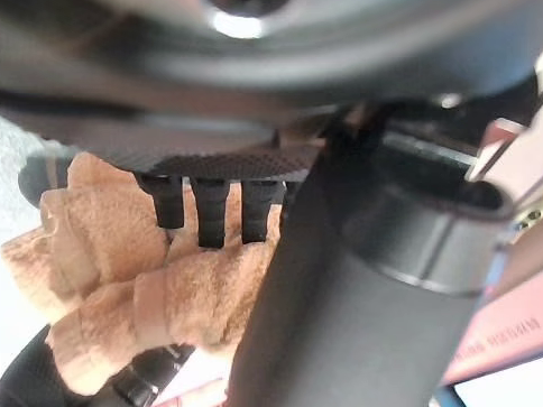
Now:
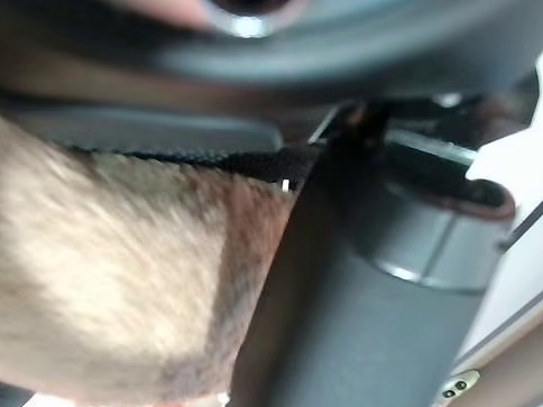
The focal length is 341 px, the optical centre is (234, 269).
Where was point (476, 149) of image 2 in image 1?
on the gripper
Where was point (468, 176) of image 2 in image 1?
on the gripper
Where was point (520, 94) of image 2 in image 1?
on the gripper
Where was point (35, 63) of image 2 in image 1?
on the gripper
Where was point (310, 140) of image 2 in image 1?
on the gripper
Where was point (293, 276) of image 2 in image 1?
on the gripper
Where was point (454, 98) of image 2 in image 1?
on the gripper
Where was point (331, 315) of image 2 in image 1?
on the gripper
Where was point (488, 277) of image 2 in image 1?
on the gripper
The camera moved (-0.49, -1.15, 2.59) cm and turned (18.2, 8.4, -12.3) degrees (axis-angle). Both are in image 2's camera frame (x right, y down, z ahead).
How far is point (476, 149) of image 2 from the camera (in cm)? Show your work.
Same point in image 1: it moves with the camera, so can't triangulate
Estimated depth: about 5.5 cm
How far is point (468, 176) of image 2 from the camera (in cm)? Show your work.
Same point in image 1: it moves with the camera, so can't triangulate
Estimated depth: about 5.6 cm
